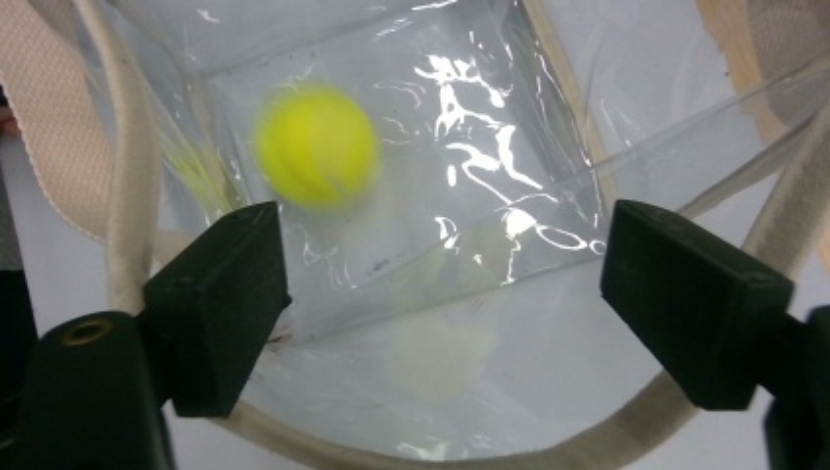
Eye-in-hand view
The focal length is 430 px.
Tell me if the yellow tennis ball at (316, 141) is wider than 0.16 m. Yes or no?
no
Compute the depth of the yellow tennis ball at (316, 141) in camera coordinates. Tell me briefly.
Close to 0.270 m.
